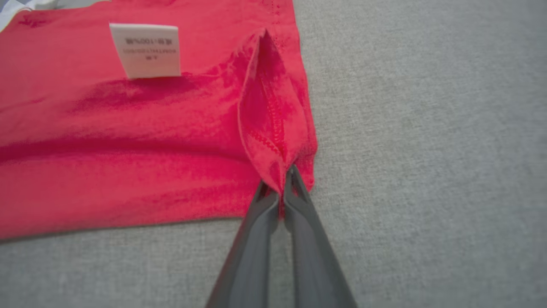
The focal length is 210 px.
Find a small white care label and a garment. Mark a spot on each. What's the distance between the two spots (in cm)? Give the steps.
Small white care label: at (145, 42), depth ≈ 11.7 cm
Garment: at (139, 151), depth ≈ 11.8 cm
Difference in the image plane ≈ 6.2 cm
Depth difference = 11.8 - 11.7 = 0.1 cm
Distance = √(difference in the image plane² + depth difference²) = √(6.2² + 0.1²) = 6.2 cm
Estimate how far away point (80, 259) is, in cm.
9.8
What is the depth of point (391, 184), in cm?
10.4
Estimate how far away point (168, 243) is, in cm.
9.9
